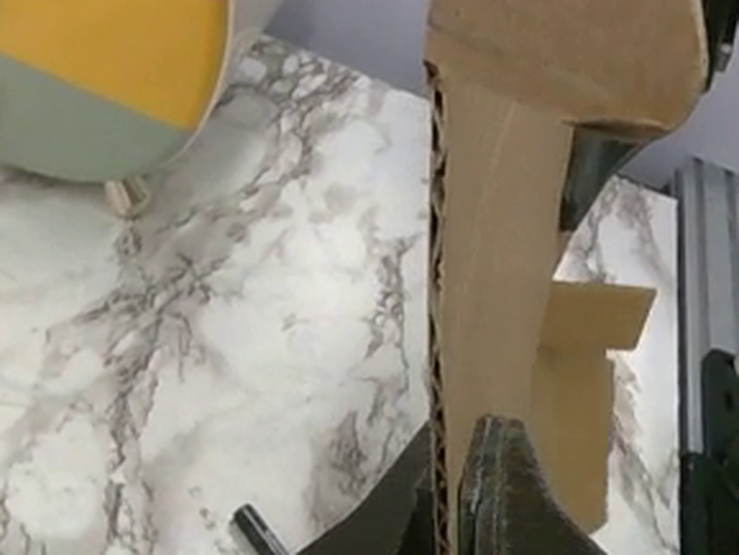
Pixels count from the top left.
Comparing the spot at pixel (379,231) with the spot at pixel (42,351), the nearer to the camera is the spot at pixel (42,351).
From the viewpoint of this photo, the spot at pixel (331,441) is 0.550 metres away.
Measured from the camera, the spot at pixel (290,180) is 0.670 metres away.
